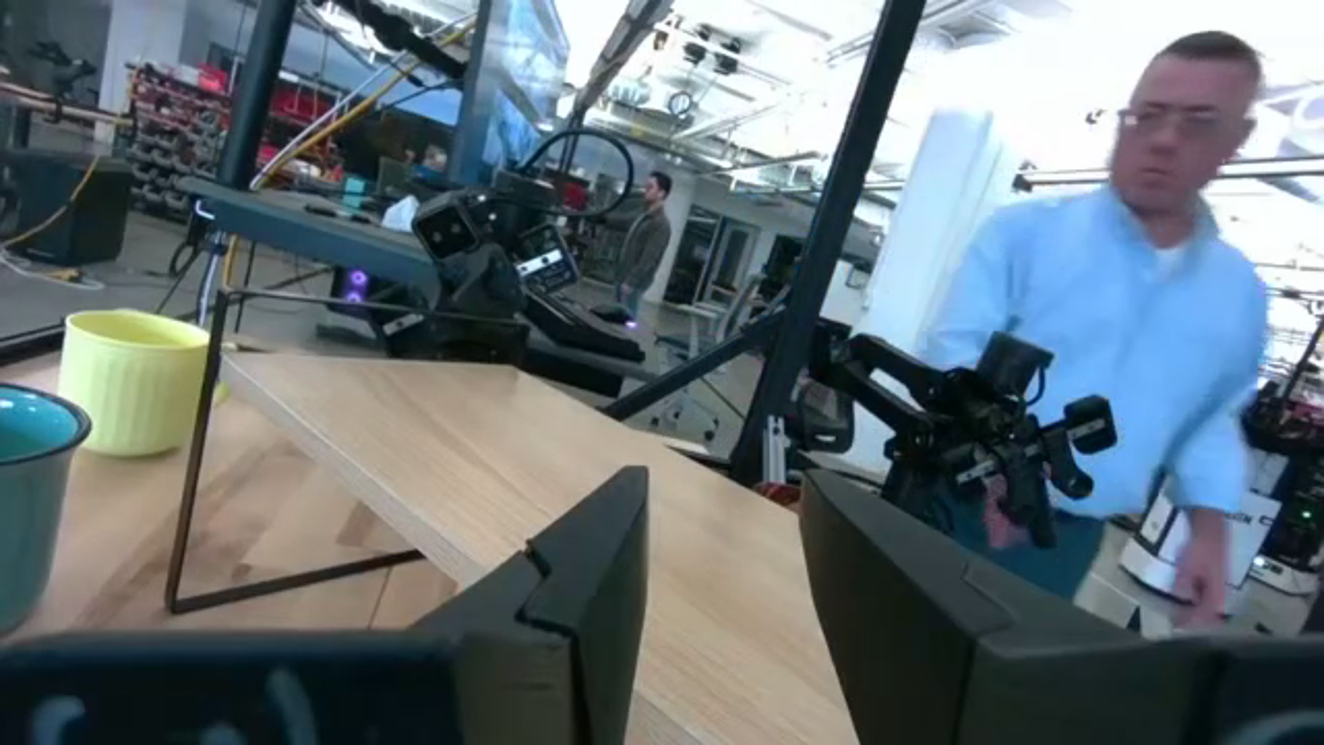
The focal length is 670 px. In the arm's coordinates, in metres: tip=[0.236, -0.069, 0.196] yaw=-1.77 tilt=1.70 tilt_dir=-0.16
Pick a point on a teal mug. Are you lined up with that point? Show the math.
Teal mug: pixel (44, 423)
Where the gripper would land if lowered vertically: below the image
Error right in the image ≈ -0.292 m
Error up in the image ≈ 0.215 m
Image right, in the arm's axes = (cos(yaw), sin(yaw)) = (cos(-1.77), sin(-1.77)) = (-0.198, -0.980)
Image up, in the arm's axes = (-sin(yaw), cos(yaw)) = (0.980, -0.198)
Move = error right × image right + error up × image up = -0.292 × (-0.198, -0.980) + 0.215 × (0.980, -0.198) = (0.269, 0.244) m
Goal = tip + move = (0.236, -0.069) + (0.269, 0.244) = (0.505, 0.175) m
Length of the move = √(0.269² + 0.244²) = 0.363 m
Lined up (within 0.02 m)? 0.363 ≥ 0.02, so no
